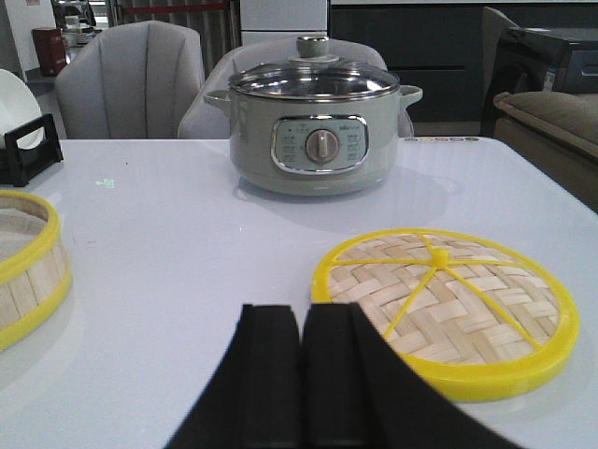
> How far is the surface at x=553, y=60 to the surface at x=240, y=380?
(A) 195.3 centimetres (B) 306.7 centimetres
A
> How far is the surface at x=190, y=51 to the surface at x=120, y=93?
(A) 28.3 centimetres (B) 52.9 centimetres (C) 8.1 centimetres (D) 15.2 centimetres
A
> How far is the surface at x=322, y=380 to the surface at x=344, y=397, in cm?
0.6 centimetres
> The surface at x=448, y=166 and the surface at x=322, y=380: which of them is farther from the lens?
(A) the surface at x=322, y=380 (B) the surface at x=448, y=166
B
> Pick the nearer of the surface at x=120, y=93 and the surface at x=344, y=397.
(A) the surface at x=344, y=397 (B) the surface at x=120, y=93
A
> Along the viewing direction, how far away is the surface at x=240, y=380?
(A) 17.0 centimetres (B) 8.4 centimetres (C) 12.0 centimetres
B
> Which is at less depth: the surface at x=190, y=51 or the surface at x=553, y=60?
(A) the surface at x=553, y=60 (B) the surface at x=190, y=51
B
